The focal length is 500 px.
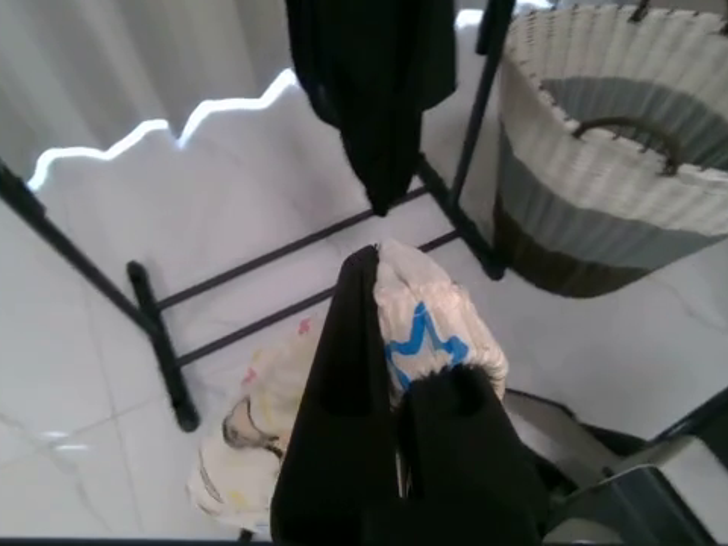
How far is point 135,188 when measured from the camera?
115.8 centimetres

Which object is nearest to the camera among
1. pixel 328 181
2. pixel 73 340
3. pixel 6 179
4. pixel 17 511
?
pixel 6 179

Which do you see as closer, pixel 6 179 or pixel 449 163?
pixel 6 179

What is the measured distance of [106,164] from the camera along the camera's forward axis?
46.76 inches

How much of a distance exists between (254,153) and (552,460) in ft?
3.113

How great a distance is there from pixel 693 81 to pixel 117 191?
1202 mm

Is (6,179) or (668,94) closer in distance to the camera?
(6,179)

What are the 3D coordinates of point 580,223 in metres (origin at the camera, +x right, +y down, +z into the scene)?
(0.359, -0.081, 0.838)

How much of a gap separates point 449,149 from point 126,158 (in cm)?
81.2

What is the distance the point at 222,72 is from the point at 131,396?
34.11 inches

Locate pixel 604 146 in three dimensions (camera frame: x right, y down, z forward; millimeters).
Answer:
(328, -173, 688)

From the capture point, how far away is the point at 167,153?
121.4 centimetres

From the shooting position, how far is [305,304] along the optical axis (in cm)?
103.3

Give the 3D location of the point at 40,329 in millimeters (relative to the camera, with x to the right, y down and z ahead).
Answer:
(-670, 118, 975)

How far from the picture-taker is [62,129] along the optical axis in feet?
3.954

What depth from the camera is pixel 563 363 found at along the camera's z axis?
3.284 feet

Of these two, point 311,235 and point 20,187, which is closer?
point 20,187

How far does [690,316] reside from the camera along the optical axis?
1.055m

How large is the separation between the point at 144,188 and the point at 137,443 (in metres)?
0.599

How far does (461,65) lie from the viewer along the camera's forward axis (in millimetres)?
1402

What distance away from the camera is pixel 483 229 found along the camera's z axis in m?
1.142

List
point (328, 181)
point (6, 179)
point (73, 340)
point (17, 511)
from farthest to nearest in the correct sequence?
point (328, 181), point (73, 340), point (17, 511), point (6, 179)

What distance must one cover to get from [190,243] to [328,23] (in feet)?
2.423
